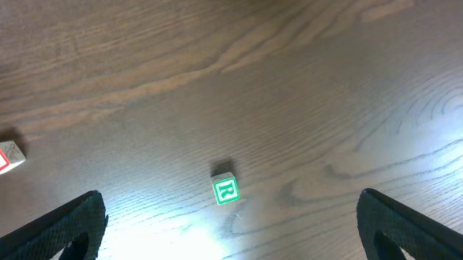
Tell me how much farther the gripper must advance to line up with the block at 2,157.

0.173 meters

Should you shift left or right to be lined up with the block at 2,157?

Left

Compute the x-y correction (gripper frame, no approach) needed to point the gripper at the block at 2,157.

0.257 meters left / 0.095 meters down

